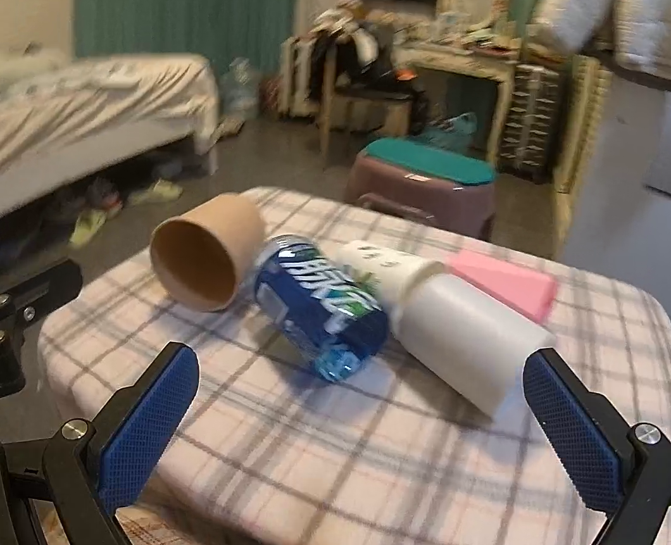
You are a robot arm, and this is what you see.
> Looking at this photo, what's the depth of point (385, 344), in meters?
The camera is 0.316 meters from point (385, 344).
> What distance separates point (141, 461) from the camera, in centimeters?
Point (141, 461) sits about 7.6 centimeters away.
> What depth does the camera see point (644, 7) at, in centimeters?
About 53.6 centimeters from the camera.
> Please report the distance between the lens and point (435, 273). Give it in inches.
Looks like 11.4 inches.
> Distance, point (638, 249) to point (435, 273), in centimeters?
I get 117.3 centimeters.
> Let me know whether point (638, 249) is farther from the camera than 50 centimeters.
yes
